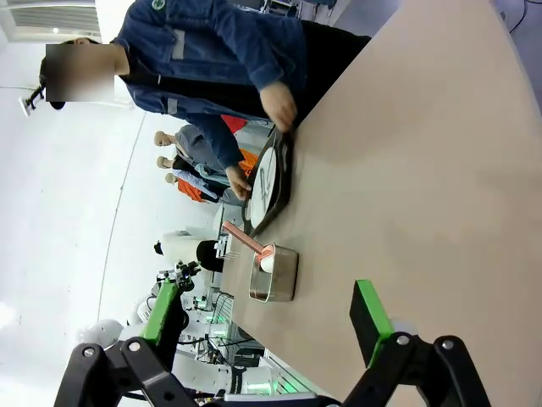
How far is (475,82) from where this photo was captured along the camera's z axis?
24.5cm

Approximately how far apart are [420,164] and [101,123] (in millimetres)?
5081

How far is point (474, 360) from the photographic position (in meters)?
0.191

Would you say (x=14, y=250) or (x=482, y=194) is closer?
(x=482, y=194)

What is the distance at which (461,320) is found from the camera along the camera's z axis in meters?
0.220

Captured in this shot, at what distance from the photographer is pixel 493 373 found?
0.170m

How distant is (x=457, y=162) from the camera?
26.5cm

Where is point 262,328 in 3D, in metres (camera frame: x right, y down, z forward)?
(-0.023, 0.315, 0.764)

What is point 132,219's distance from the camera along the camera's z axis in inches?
170.99

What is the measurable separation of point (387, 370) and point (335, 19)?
3.696 meters

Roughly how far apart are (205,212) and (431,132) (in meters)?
4.754

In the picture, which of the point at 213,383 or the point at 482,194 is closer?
the point at 482,194

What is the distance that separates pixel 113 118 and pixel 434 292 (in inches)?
203.12

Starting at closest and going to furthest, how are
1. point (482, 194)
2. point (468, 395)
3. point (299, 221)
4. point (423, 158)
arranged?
point (468, 395), point (482, 194), point (423, 158), point (299, 221)

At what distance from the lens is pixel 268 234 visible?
2.929 ft

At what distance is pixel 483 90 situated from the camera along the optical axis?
234mm

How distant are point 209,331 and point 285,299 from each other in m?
1.736

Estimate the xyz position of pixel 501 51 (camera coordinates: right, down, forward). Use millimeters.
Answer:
(224, -153, 208)

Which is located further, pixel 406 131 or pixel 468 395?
pixel 406 131

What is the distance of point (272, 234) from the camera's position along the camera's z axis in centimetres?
85.6

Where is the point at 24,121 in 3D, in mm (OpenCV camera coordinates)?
(-4052, -1423, 3702)

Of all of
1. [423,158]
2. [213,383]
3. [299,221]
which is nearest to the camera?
[423,158]

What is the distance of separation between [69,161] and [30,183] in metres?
0.766
